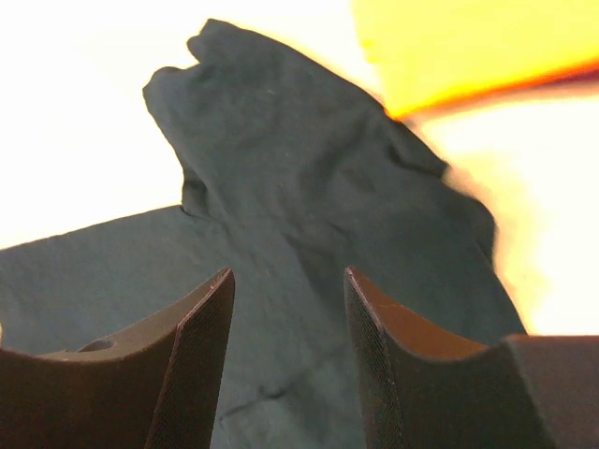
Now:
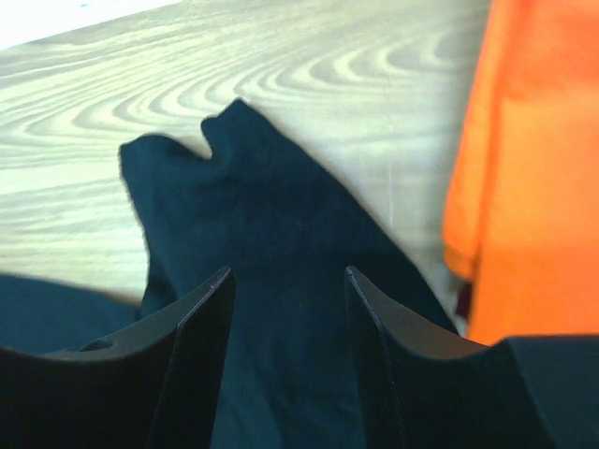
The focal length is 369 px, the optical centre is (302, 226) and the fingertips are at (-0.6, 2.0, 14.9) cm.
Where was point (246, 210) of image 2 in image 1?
[230, 94]
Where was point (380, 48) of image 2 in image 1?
out of view
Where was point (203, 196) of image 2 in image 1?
[196, 92]
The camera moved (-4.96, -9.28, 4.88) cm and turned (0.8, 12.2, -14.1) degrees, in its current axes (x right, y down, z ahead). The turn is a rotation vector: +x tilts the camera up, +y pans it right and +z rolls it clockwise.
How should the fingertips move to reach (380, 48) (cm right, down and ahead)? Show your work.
Match in image 1: out of view, so can't triangulate
Estimated depth ≈ 19.2 cm
Right of the camera = (x − centre x) × depth ÷ focal length = (380 − 302) × 19.2 ÷ 369 = 4.1 cm
Down from the camera = (y − centre y) × depth ÷ focal length = (48 − 226) × 19.2 ÷ 369 = -9.3 cm
From the fingertips = (right, down, depth) − fingertips = (4.1, -9.3, 19.2) − (-0.6, 2.0, 14.9) = (4.7, -11.3, 4.3) cm
Between the fingers? no
